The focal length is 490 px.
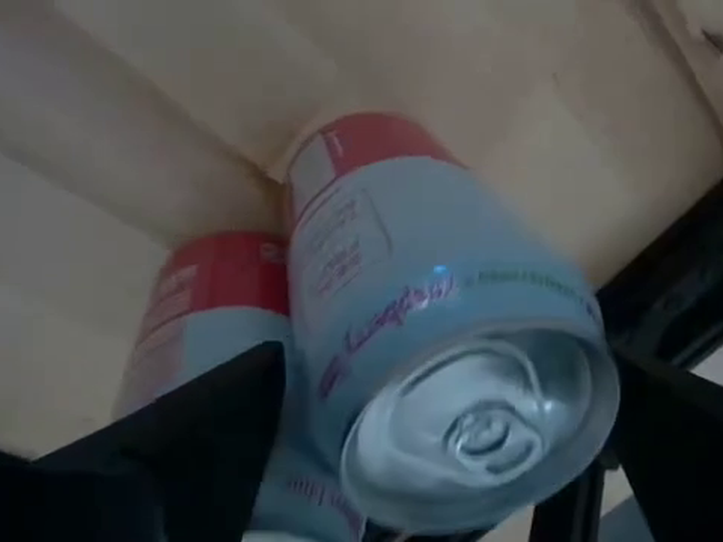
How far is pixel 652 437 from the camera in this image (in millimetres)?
82

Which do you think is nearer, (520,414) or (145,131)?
(520,414)

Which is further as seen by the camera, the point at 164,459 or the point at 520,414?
the point at 520,414

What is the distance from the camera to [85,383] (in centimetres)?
21.8

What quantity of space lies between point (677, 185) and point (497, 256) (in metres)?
0.18

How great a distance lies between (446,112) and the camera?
182 mm

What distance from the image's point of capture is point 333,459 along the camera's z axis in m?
0.09

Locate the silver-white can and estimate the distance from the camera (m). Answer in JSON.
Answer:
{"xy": [427, 362], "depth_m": 0.079}

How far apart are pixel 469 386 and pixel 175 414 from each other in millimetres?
47

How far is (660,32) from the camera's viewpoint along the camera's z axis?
17.9 cm

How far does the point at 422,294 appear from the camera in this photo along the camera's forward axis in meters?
0.08

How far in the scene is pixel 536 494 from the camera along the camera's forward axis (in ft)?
0.33

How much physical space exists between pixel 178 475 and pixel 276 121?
13.5 centimetres

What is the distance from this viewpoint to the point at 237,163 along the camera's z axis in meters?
0.18

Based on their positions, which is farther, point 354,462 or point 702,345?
point 702,345

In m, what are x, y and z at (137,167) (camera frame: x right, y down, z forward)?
(-0.077, -0.036, 0.175)

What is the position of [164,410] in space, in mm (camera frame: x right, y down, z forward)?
(-29, 20, 73)

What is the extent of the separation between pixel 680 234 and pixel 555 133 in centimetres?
8.8
